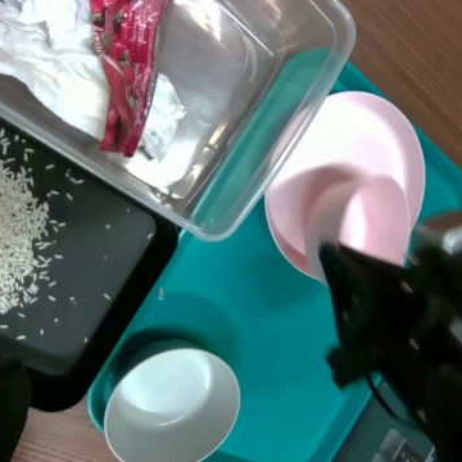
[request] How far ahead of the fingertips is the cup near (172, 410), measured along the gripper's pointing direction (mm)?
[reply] 221
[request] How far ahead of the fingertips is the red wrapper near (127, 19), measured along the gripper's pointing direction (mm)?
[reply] 249
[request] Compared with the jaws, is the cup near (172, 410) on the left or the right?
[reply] left
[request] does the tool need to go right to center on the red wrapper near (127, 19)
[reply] no
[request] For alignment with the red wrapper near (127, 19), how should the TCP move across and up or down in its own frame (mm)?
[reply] left: 71, then up: 78
